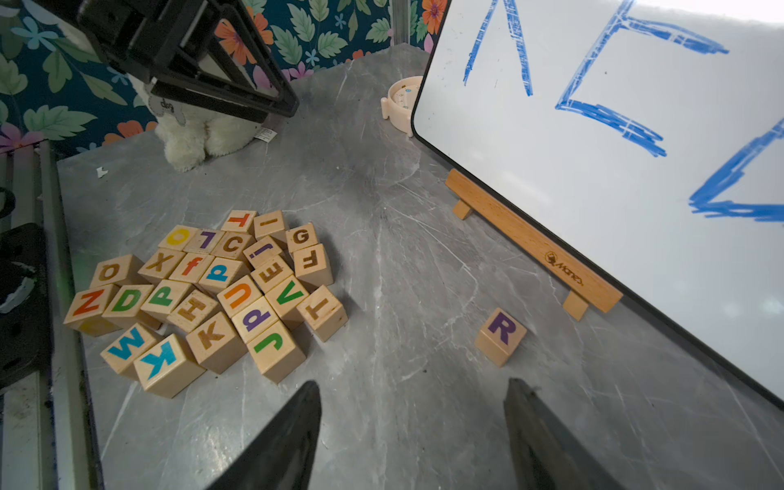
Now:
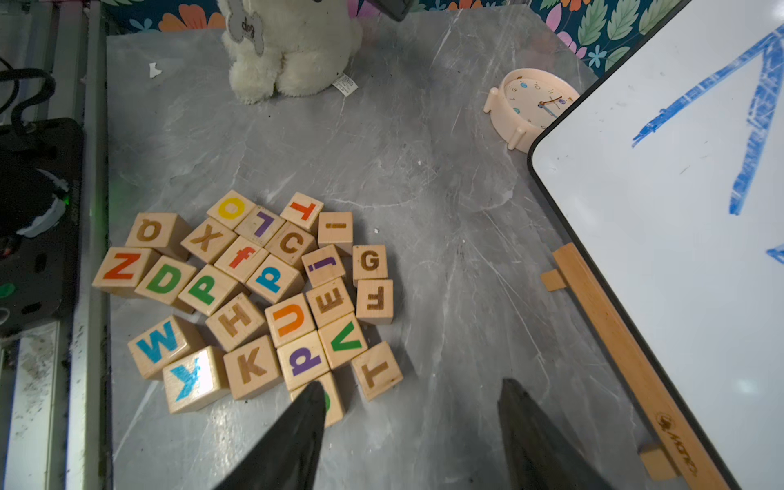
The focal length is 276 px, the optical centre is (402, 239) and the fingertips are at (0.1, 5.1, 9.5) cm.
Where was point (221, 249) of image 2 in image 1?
[174, 265]
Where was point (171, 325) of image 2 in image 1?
[137, 329]
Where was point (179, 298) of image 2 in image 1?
[142, 309]
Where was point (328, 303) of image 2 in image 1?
[270, 274]
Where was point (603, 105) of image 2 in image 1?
[439, 68]
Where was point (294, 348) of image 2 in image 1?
[245, 313]
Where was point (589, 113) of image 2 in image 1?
[434, 78]
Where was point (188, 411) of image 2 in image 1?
[164, 396]
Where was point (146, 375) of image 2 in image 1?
[120, 370]
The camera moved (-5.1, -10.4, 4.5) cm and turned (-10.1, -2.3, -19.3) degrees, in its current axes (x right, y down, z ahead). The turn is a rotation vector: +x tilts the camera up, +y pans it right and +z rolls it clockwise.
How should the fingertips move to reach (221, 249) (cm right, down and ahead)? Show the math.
In image 1: (174, 265)
Lens distortion: small
With the camera's turn undone = (174, 265) rotated by (10.1, 2.3, 19.3) degrees = (199, 143)
Disparity in y = 143 − 249 = -106 px
Pixels from centre = 143 − 239 = -96 px
Depth = (focal length × move down − pixels from centre × move ahead) ÷ disparity = (276 × (-10.4) − (-96) × 4.5) ÷ (-106) = (-2870.4 − (-432)) ÷ (-106) = -2438.4 ÷ (-106) = 23.0 cm
Right of the camera = (x − centre x) × depth ÷ focal length = (221 − 402) × 23.0 ÷ 276 = -15.1 cm
Down from the camera = (y − centre y) × depth ÷ focal length = (249 − 239) × 23.0 ÷ 276 = 0.8 cm
From the fingertips = (right, down, depth) − fingertips = (-15.1, 0.8, 23.0) − (0.1, 5.1, 9.5) = (-15.2, -4.3, 13.5) cm
Would closing now pinch that exact spot? no
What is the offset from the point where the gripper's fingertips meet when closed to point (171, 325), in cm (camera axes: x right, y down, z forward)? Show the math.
In image 1: (137, 329)
Lens distortion: small
With the camera's turn undone = (137, 329) rotated by (10.1, 2.3, 19.3) degrees = (154, 191)
Disparity in y = 191 − 325 = -134 px
Pixels from centre = 191 − 239 = -48 px
Depth = (focal length × move down − pixels from centre × move ahead) ÷ disparity = (276 × (-10.4) − (-48) × 4.5) ÷ (-134) = (-2870.4 − (-216)) ÷ (-134) = -2654.4 ÷ (-134) = 19.8 cm
Right of the camera ≈ -16.7 cm
Down from the camera ≈ 5.8 cm
From the fingertips = (right, down, depth) − fingertips = (-16.7, 5.8, 19.8) − (0.1, 5.1, 9.5) = (-16.8, 0.7, 10.3) cm
Would closing now pinch that exact spot? no
